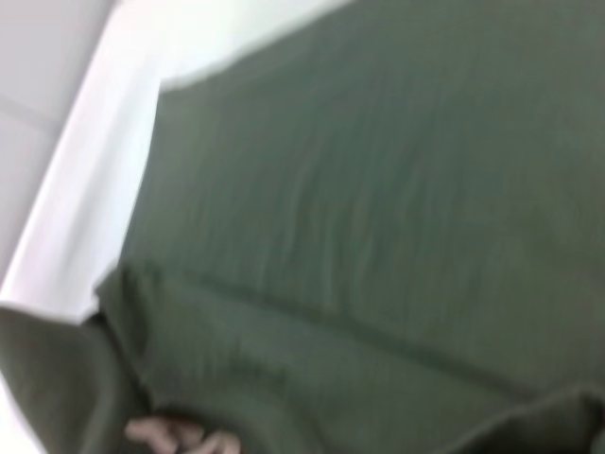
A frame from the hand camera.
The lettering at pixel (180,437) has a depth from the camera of 40 centimeters.
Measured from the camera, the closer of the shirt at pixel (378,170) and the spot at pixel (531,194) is the spot at pixel (531,194).
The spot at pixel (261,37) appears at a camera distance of 54 centimeters.
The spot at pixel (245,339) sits 40 centimeters from the camera.
